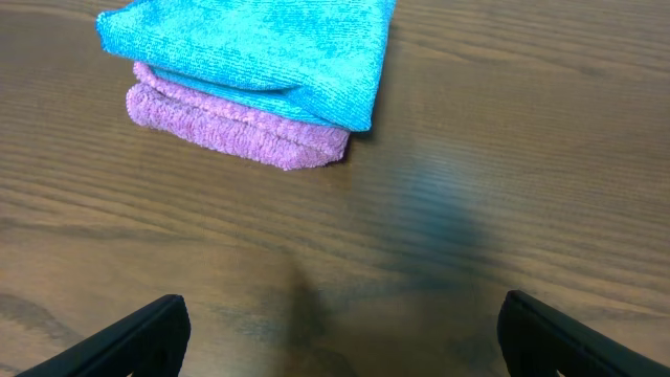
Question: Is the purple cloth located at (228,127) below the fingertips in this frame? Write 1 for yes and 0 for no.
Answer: 0.

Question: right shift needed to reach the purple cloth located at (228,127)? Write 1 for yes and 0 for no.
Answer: 0

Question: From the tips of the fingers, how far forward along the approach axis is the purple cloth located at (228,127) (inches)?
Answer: 5.5 in along the approach axis.

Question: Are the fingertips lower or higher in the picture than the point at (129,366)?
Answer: The fingertips are higher in the picture.

